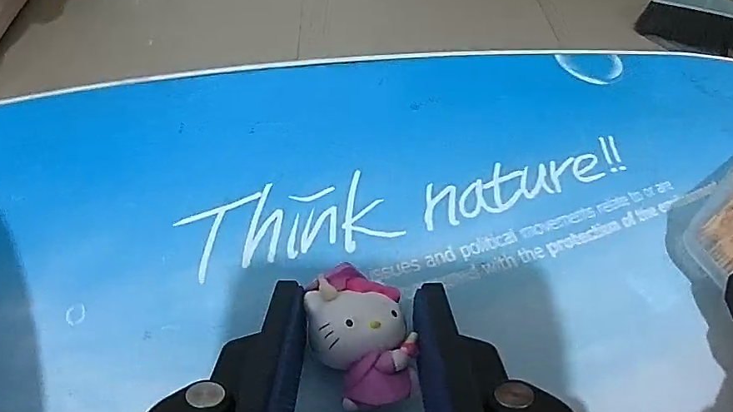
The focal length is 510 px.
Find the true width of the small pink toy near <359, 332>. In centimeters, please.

2.2 cm

